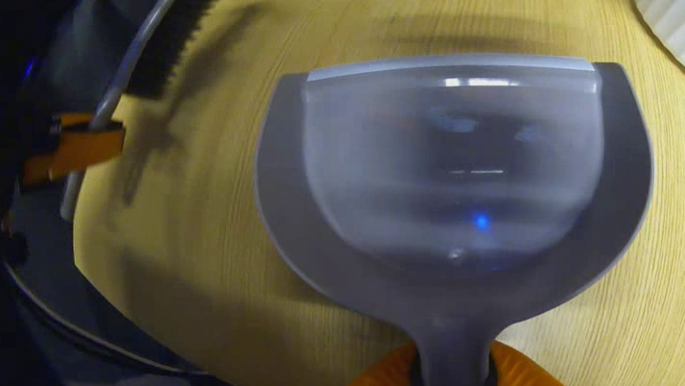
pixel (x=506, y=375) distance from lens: 0.073 meters
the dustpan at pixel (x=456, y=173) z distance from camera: 0.141 meters
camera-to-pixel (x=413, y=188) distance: 0.149 meters
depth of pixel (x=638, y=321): 0.084 meters
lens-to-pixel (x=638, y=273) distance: 0.092 meters
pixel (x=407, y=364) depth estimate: 0.098 meters
